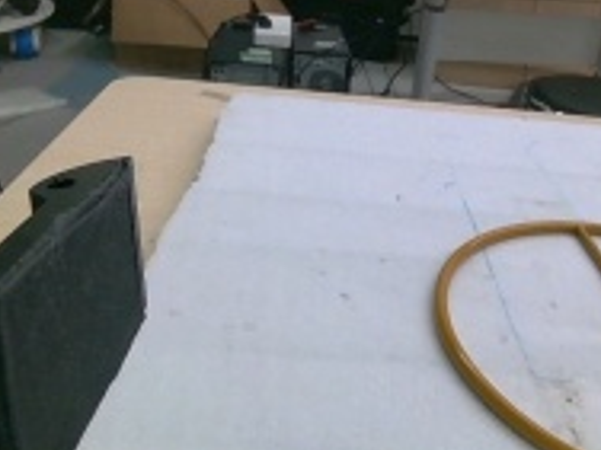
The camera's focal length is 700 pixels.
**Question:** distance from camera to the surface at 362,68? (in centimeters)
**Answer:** 277.9 cm

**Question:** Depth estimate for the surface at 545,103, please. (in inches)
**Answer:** 49.7 in

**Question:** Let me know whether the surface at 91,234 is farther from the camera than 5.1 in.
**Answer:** No

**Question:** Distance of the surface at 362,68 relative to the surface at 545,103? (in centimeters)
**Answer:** 158.6 cm

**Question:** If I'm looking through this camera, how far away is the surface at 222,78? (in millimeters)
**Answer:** 1535 mm

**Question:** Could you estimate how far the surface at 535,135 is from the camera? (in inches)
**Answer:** 17.4 in

